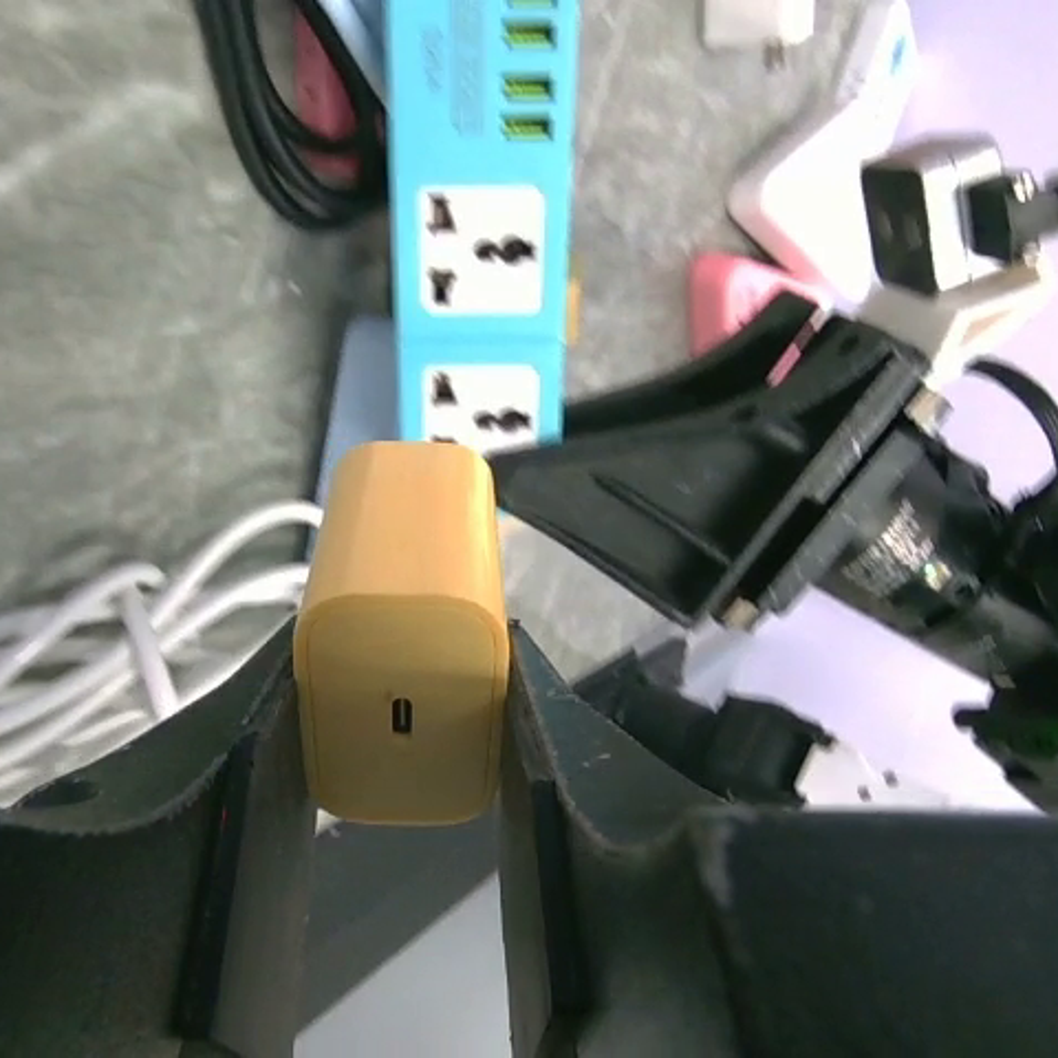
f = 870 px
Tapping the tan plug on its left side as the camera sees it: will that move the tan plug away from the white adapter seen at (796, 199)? no
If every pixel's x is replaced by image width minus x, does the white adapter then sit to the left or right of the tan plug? left
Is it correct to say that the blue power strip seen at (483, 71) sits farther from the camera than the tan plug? yes
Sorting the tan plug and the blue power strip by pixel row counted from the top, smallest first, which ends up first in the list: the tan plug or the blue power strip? the blue power strip
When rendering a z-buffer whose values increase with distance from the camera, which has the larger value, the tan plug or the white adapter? the white adapter
